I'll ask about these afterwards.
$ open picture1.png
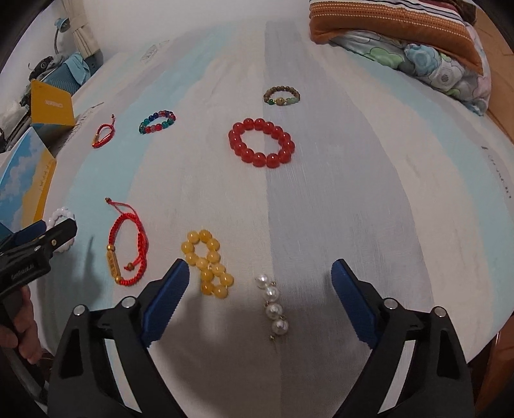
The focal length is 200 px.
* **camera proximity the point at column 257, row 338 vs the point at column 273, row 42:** The point at column 257, row 338.
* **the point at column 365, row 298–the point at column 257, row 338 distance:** 8.3 centimetres.
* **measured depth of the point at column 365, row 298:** 7.5 centimetres.
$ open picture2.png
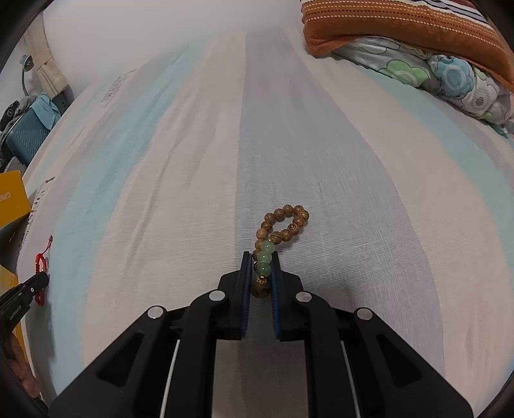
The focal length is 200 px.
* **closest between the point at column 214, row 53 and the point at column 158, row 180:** The point at column 158, row 180.
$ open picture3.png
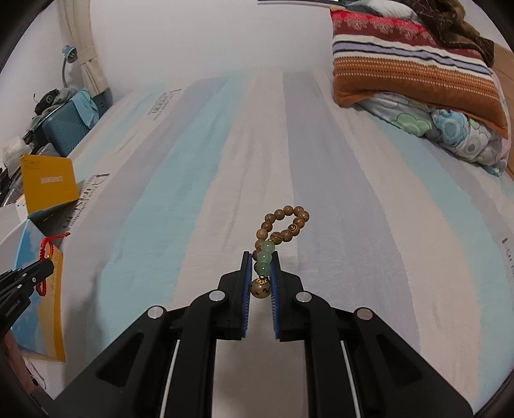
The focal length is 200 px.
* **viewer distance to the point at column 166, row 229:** 28.4 centimetres.
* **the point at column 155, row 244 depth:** 26.5 centimetres.
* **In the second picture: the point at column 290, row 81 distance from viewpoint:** 31.8 centimetres.
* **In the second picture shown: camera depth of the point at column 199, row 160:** 20.3 centimetres.
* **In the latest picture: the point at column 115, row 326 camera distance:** 17.4 centimetres.
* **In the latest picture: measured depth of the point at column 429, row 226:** 24.9 centimetres.
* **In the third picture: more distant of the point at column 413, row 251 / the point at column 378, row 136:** The point at column 378, row 136.
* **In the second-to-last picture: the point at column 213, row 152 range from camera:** 20.9 centimetres.
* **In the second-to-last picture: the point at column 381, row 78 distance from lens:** 34.4 centimetres.
